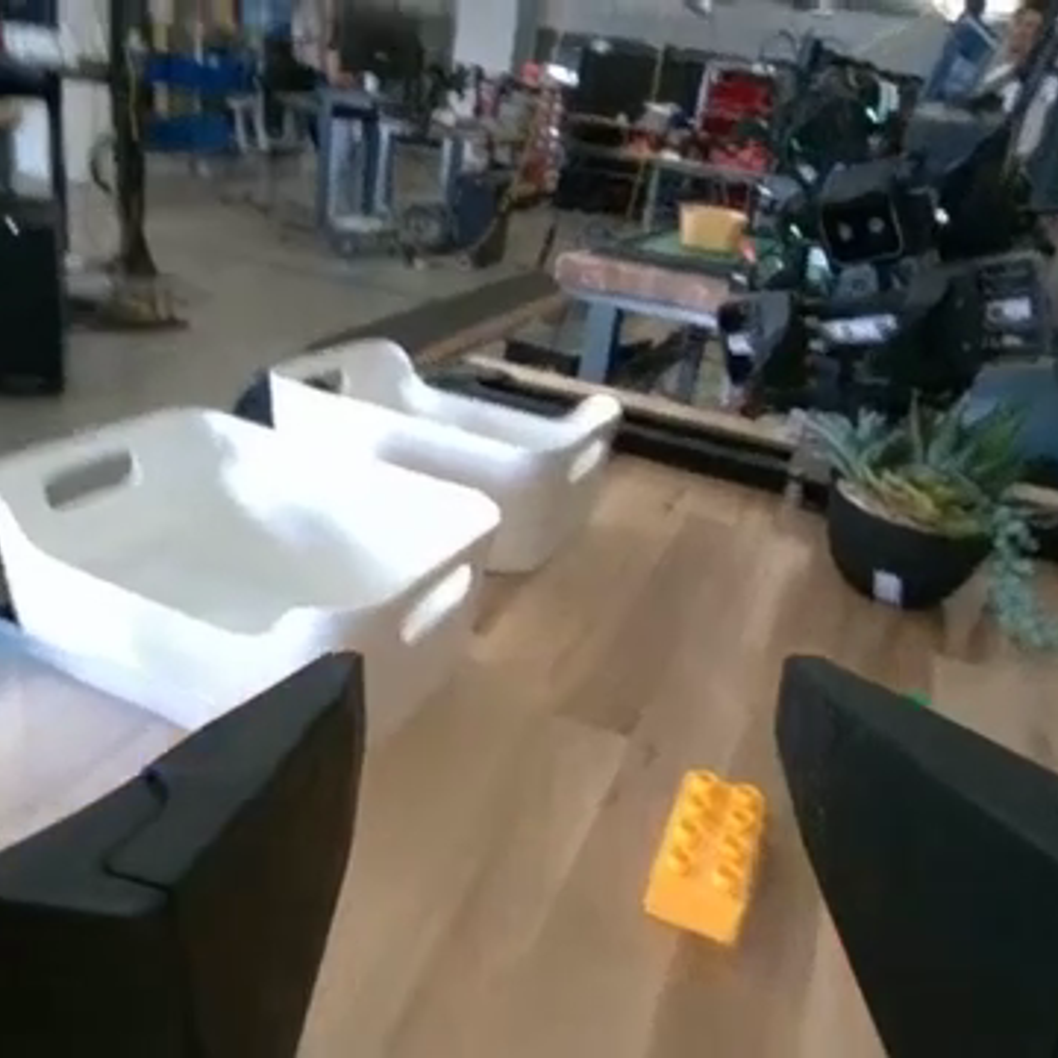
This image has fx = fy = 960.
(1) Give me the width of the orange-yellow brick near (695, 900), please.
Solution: about 33 millimeters
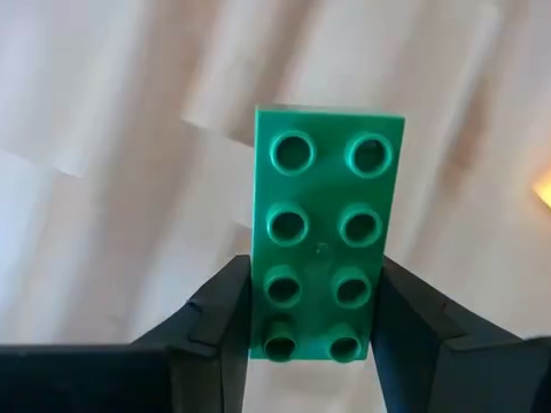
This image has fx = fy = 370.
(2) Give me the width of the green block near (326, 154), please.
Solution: about 30 millimeters
